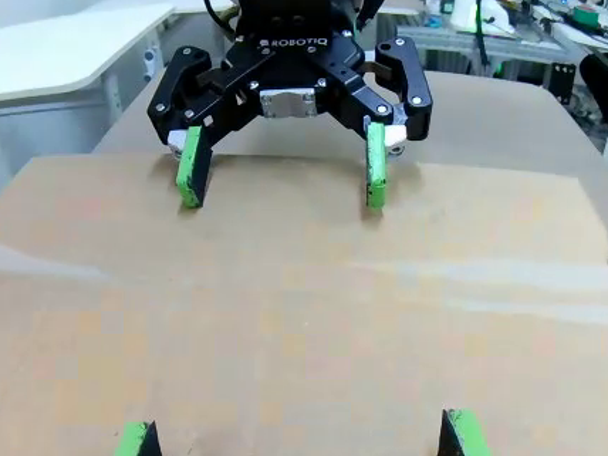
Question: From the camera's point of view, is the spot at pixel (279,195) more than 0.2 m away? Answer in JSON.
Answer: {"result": true}

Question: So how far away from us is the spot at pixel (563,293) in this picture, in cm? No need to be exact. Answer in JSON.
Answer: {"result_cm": 21}

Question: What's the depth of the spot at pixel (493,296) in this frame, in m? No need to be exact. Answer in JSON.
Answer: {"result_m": 0.21}

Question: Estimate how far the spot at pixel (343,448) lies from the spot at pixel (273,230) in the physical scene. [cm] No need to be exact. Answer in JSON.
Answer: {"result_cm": 12}

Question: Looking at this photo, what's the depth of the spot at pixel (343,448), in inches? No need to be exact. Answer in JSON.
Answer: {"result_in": 6}

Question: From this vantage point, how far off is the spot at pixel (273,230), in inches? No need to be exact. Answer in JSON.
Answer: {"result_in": 10}

